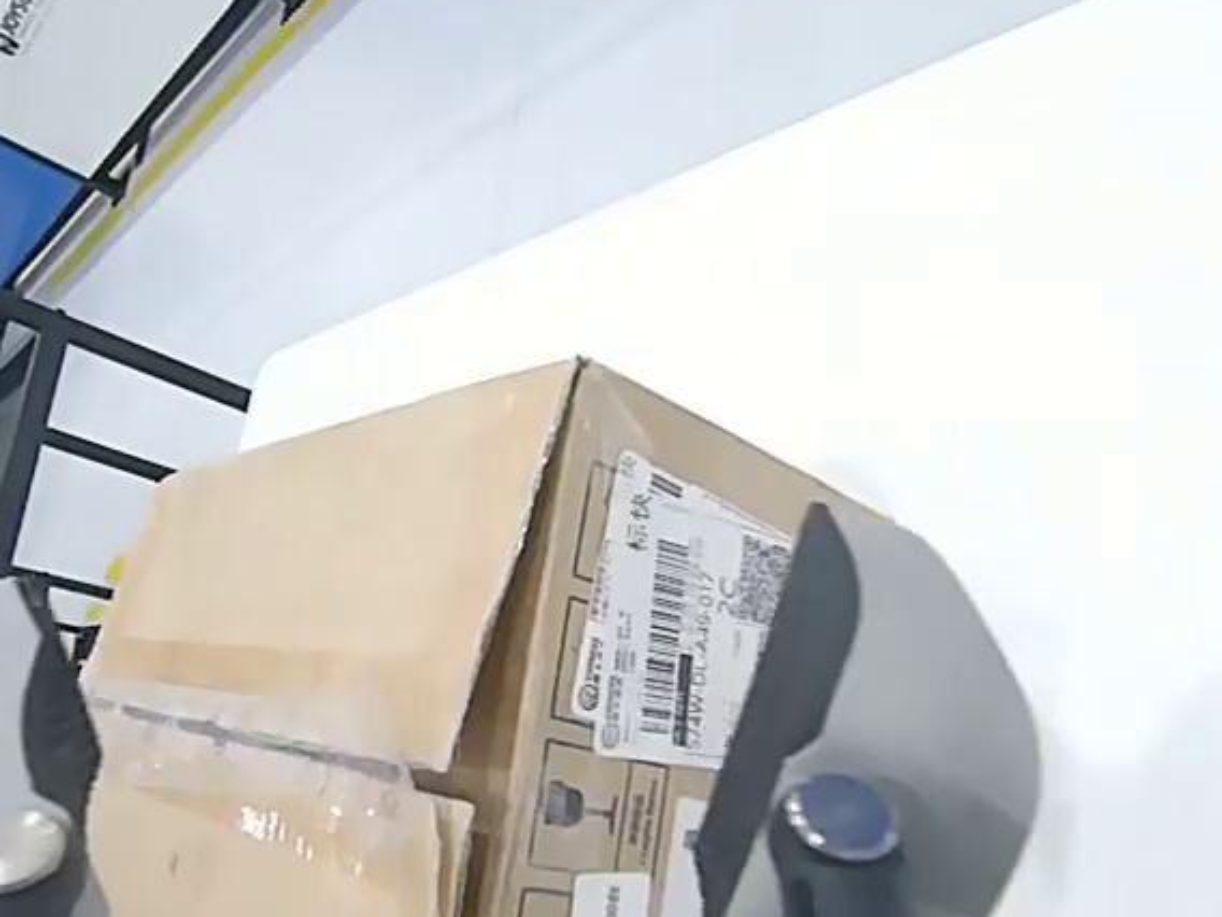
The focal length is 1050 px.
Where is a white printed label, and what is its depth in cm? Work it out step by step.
Pixel: (685, 640)
Edge pixels: (651, 763), (705, 489)
Size in pixels = √((705 − 651)² + (763 − 489)²) = 279 px
True size ≈ 8.1 cm
Distance from the camera = focal length × true size / size in pixels = 1050 × 8.1 / 279 = 30.5 cm
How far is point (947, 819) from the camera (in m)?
0.08
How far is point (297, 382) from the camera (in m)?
0.83
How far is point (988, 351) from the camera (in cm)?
36.0
